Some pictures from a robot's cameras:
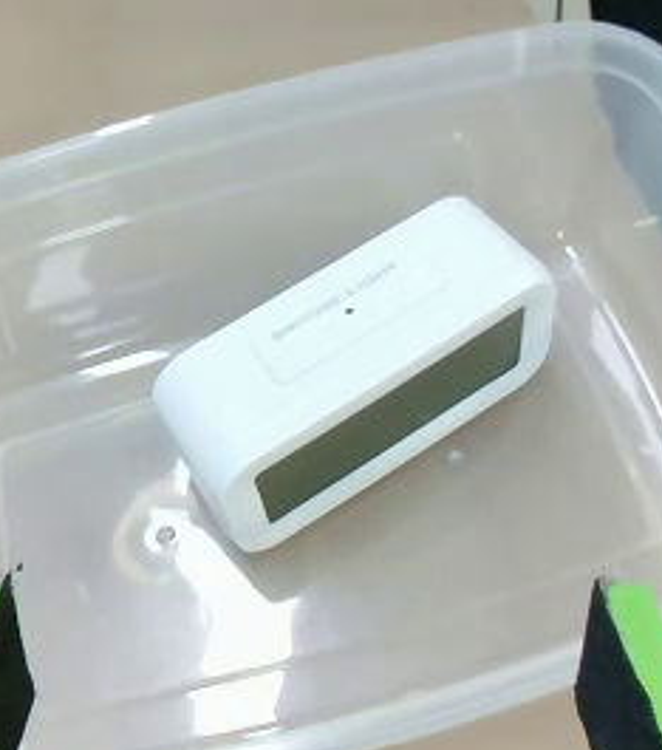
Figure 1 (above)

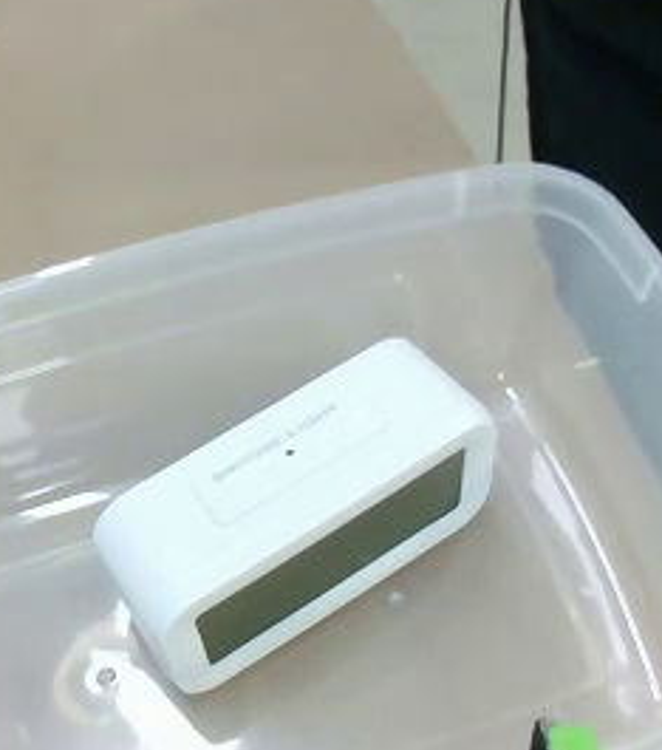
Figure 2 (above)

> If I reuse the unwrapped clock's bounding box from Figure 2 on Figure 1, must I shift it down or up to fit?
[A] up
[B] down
[A]
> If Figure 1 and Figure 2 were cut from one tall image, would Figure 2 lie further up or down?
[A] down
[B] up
[B]
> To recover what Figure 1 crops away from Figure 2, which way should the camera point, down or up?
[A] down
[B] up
[B]
